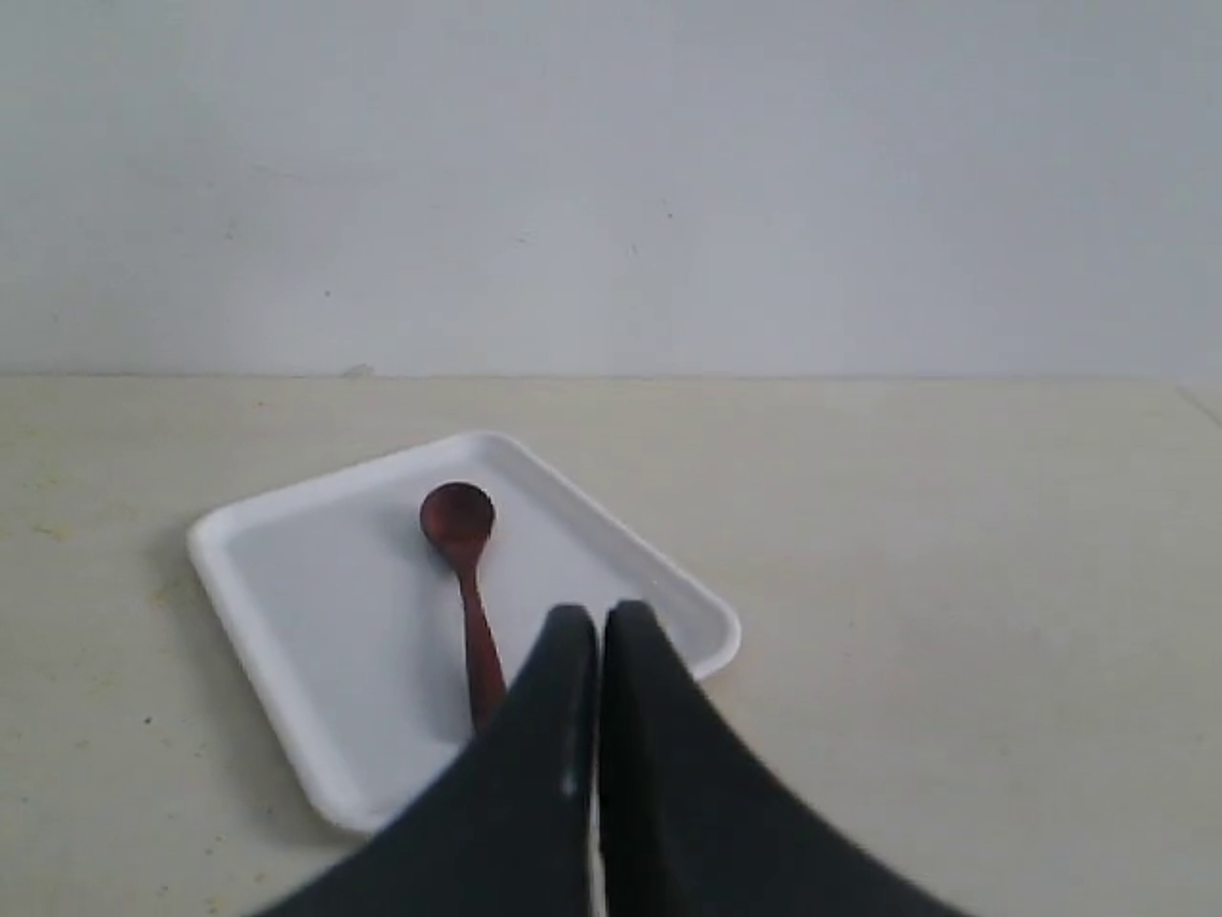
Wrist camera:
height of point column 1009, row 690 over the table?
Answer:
0.0 centimeters
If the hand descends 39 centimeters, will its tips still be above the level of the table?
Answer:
no
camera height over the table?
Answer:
28.9 centimeters
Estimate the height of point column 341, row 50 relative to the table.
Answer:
23.2 centimeters
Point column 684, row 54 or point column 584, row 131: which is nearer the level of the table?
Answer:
point column 584, row 131
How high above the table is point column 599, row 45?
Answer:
23.4 centimeters
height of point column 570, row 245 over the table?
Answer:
10.5 centimeters
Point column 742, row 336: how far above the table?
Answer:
3.7 centimeters
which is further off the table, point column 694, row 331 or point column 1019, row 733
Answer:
point column 694, row 331
